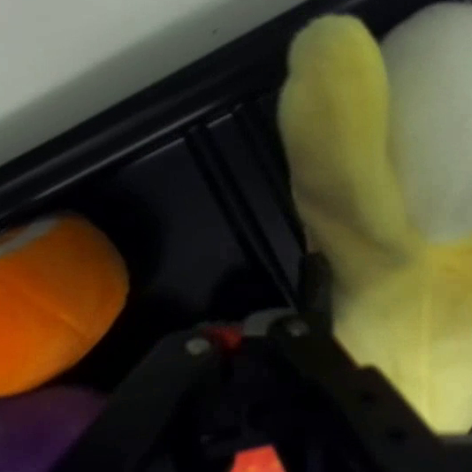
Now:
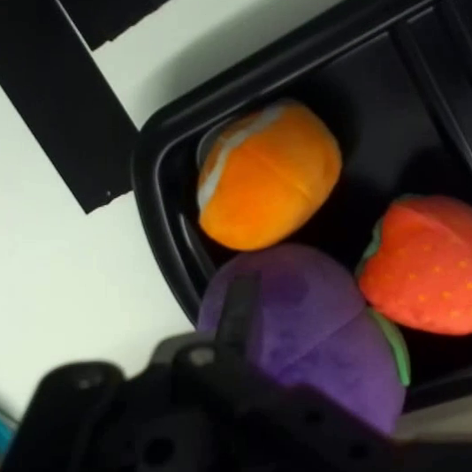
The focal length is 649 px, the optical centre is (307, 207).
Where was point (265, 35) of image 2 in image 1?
[47, 138]
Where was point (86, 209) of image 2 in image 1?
out of view
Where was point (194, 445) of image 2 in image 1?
on the gripper
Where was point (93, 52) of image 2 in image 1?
out of view
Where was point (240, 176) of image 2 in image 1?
out of view
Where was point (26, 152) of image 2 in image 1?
out of view
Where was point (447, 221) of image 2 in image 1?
hidden
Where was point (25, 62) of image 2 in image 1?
out of view
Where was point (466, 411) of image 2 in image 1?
out of view
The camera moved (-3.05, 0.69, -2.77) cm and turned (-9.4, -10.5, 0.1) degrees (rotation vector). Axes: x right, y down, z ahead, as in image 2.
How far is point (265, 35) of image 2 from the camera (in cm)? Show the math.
Match in image 1: (47, 138)
Lens distortion: small
With the camera's turn undone = (47, 138) rotated by (9.4, 10.5, -0.1) degrees = (171, 34)
Shift in x = 171 - 265 = -94 px
Pixels from centre = 171 - 307 = -136 px
Depth = (focal length × move right - pixels from centre × move ahead) / shift = (649 × (-3.05) - (-136) × (-2.77)) / (-94) = (-1979.45 - 376.72) / (-94) = -2356.17 / (-94) = 25.1 cm
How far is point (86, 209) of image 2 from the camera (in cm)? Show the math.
Match in image 1: out of view, so can't triangulate
Depth ≈ 30.4 cm
